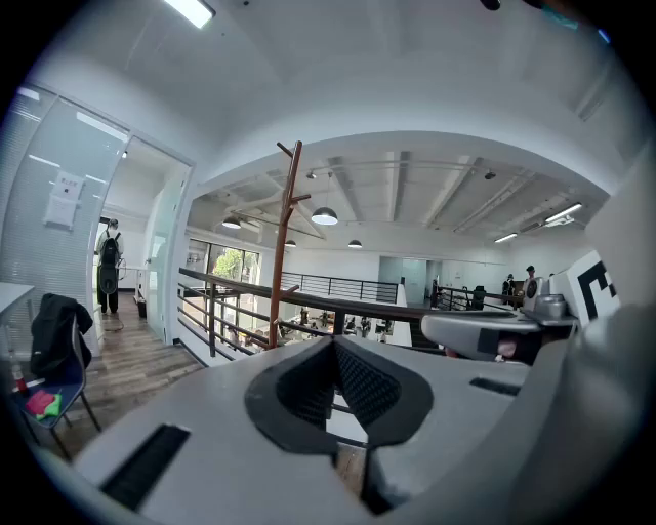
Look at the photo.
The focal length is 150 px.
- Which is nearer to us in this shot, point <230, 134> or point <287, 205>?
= point <287, 205>
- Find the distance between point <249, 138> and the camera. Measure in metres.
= 1.42
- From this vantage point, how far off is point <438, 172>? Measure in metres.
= 2.89
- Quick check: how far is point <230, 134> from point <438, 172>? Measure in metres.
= 4.18
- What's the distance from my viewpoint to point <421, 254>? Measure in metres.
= 5.41
